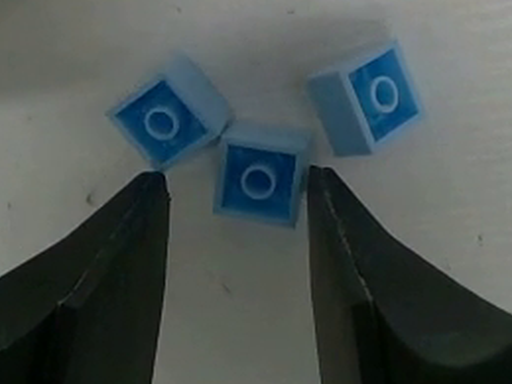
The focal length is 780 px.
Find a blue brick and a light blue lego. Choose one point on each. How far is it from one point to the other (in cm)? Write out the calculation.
Blue brick: at (367, 101), depth ≈ 13.4 cm
Light blue lego: at (174, 115), depth ≈ 14.3 cm
Offset across the image ≈ 3.4 cm
Depth offset = 14.3 − 13.4 = 0.9 cm
Straight-line distance = √(offset across the image² + depth offset²) = √(3.4² + 0.9²) = 3.5 cm
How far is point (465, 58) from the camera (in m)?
0.143
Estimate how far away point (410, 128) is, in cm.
14.7
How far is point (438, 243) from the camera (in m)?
0.152
